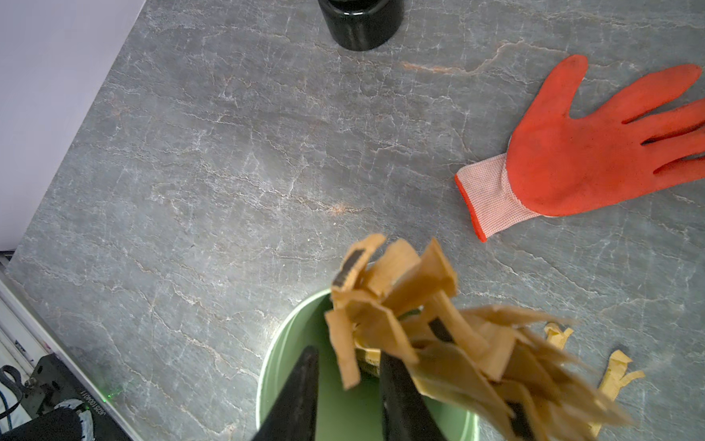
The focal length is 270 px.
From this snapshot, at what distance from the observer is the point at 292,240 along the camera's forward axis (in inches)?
12.01

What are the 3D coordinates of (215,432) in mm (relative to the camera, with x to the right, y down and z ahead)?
(-154, 223, 306)

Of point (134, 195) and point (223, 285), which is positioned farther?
point (134, 195)

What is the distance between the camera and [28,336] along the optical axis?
37.5cm

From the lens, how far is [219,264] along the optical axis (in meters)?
0.322

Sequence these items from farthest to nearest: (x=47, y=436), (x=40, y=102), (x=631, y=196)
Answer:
1. (x=40, y=102)
2. (x=47, y=436)
3. (x=631, y=196)

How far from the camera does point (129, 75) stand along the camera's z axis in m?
0.378

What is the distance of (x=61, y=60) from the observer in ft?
1.164

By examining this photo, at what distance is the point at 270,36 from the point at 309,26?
5.3 cm

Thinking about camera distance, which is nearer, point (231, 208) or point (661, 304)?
point (661, 304)

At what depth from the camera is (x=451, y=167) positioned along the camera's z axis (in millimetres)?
277

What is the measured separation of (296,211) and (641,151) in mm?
325

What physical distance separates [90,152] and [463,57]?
519 mm

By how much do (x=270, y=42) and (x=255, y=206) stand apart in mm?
198

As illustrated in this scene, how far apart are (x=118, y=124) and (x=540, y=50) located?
539 mm

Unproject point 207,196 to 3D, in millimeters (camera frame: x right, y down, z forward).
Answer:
(-183, -29, 333)

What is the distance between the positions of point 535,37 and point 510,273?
22.2 cm

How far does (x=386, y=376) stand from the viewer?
87 mm

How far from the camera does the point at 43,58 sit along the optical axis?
34.0cm

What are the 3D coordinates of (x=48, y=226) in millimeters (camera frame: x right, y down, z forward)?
(-452, 8, 387)

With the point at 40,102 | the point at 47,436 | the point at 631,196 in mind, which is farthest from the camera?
the point at 40,102

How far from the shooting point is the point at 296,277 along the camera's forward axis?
301 mm

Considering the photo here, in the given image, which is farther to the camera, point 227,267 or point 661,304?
point 227,267
